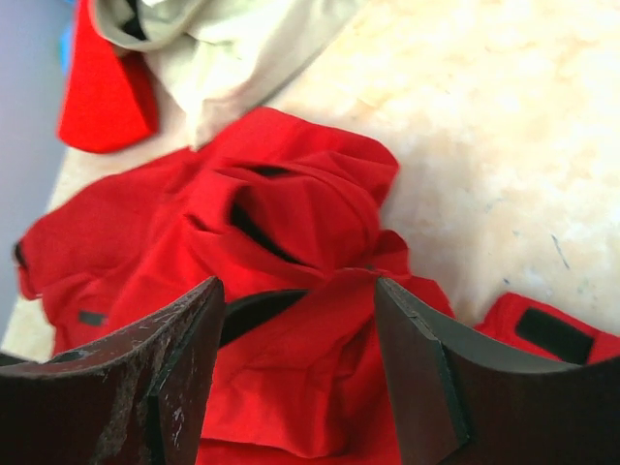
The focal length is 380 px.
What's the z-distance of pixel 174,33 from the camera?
About 466 mm

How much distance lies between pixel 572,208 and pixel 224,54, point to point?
About 381 mm

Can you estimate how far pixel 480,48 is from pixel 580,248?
About 184 mm

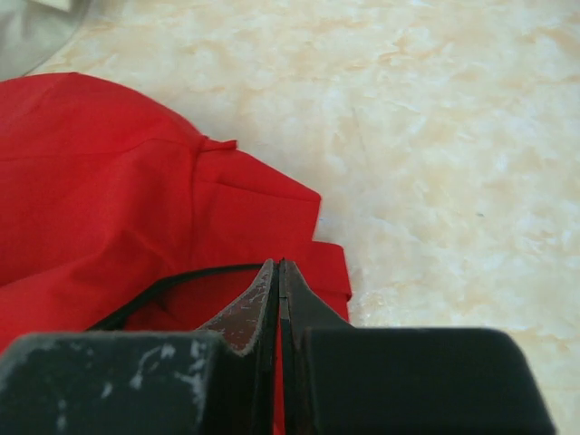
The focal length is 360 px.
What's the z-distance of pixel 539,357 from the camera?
About 279 mm

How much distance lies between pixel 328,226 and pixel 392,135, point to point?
About 108 mm

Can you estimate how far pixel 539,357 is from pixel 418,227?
About 138 mm

